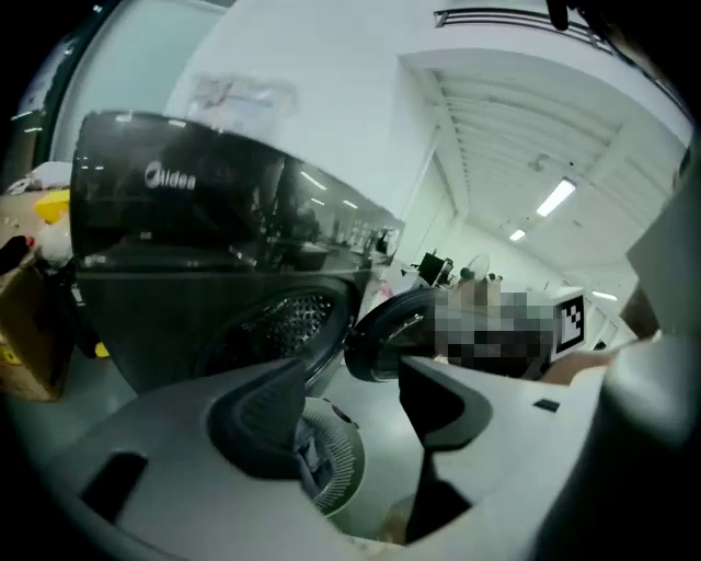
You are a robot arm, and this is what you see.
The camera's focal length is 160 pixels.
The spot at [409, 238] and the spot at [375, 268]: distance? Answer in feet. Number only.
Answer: 8.5
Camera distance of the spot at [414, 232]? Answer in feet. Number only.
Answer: 9.1
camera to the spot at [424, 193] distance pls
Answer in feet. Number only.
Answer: 7.7
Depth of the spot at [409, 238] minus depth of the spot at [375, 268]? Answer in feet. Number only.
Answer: 7.6
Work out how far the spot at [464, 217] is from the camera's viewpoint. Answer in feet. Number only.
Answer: 14.6
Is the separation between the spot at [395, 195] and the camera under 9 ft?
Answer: Yes
